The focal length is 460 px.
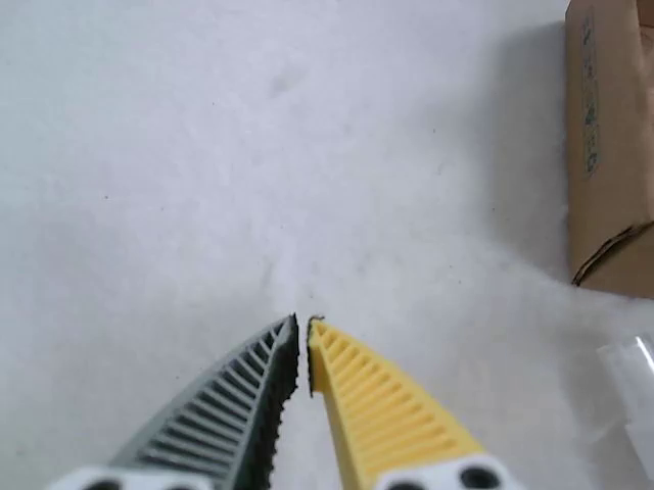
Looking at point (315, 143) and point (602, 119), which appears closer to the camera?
point (602, 119)

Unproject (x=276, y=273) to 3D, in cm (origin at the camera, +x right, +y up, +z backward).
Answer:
(-2.1, -1.1, -18.5)

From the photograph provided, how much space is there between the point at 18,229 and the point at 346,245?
0.14 meters

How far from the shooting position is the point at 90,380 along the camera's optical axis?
167 millimetres

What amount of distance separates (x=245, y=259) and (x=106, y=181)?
0.08 meters

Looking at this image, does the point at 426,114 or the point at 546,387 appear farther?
the point at 426,114

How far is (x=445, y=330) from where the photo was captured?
0.17 m

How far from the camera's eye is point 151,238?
19.3cm

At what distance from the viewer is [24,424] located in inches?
6.32

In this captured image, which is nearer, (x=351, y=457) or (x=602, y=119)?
(x=351, y=457)

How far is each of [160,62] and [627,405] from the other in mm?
253

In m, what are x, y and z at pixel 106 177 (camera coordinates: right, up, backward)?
(-0.100, 0.031, -0.209)

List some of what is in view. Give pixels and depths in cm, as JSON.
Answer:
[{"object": "cardboard box", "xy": [612, 152], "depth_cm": 15.9}]

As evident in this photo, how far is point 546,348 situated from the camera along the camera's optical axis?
16.9cm

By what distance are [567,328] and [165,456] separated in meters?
0.15

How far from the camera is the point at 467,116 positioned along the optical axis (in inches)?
8.66

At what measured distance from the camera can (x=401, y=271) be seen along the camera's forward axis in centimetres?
18.4

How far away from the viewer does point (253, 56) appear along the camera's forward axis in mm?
243
